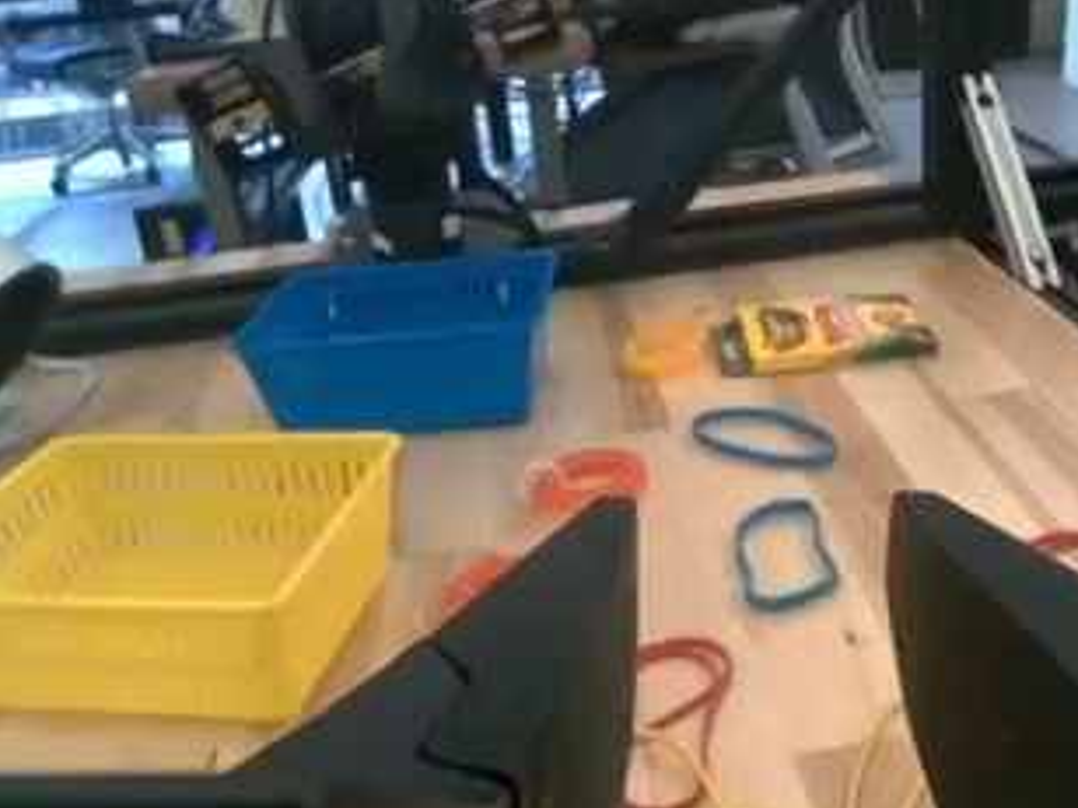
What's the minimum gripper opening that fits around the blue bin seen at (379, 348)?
~14.8 cm
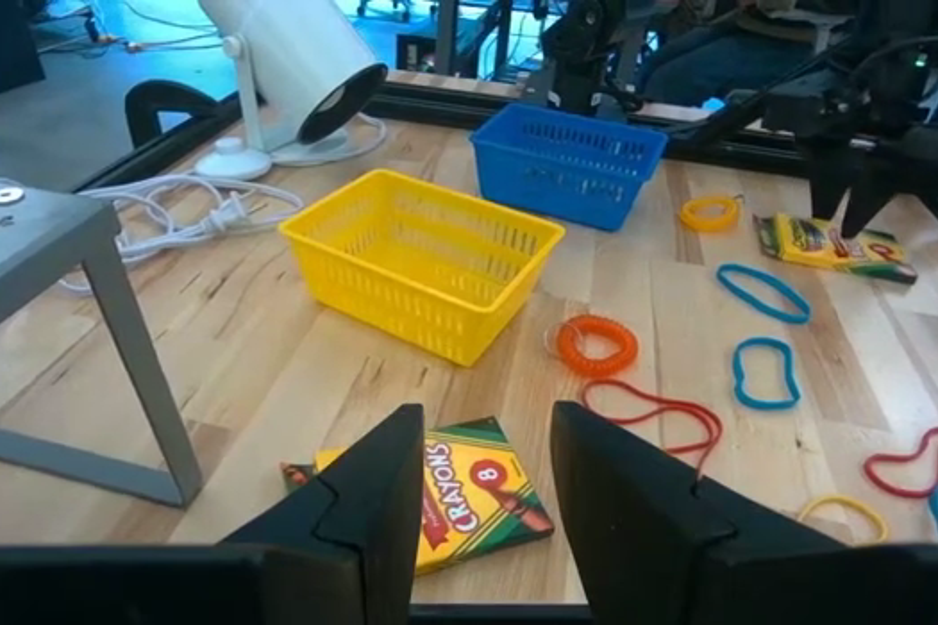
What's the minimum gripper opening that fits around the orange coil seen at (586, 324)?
~5.1 cm
